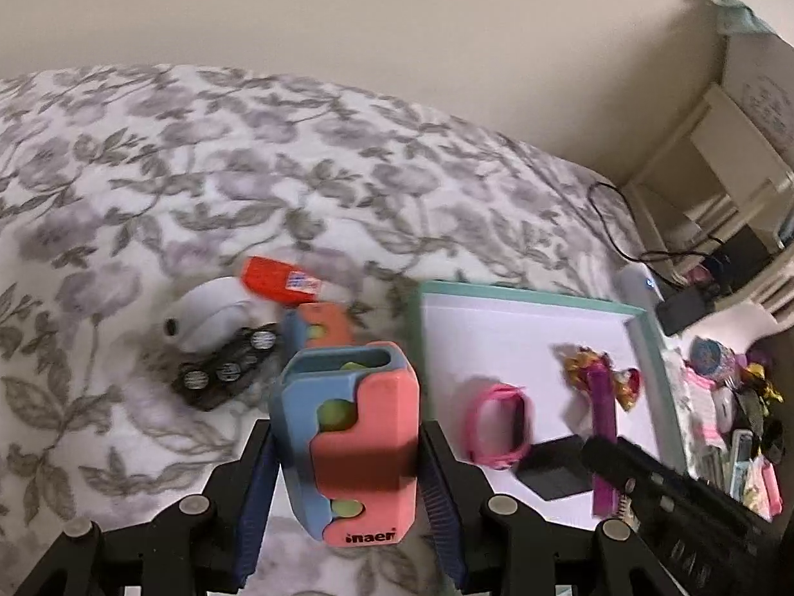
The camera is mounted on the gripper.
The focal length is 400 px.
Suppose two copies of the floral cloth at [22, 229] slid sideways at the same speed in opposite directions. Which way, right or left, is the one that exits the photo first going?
left

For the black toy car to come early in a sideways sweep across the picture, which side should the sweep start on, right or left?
left

